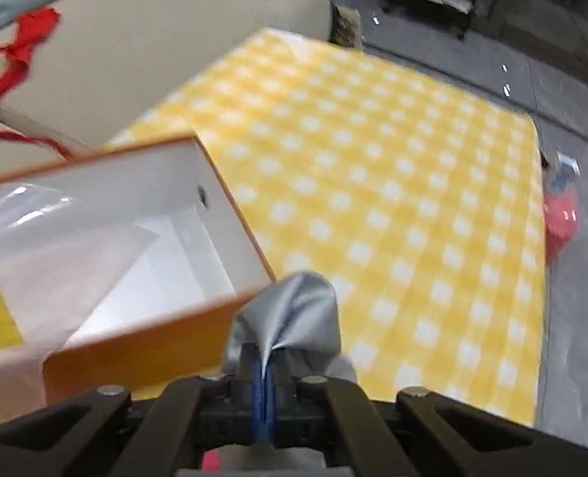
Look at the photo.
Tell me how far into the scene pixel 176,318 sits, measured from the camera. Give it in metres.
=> Roughly 0.327 metres from the viewpoint.
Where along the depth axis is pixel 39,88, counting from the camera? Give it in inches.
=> That's 25.9 inches.
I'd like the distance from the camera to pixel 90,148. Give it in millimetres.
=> I'd estimate 609 millimetres.
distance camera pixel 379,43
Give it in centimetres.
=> I'd estimate 188.1 centimetres.
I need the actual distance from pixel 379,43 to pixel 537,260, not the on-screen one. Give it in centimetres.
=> They're about 156.6 centimetres apart.
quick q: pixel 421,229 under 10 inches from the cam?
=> No
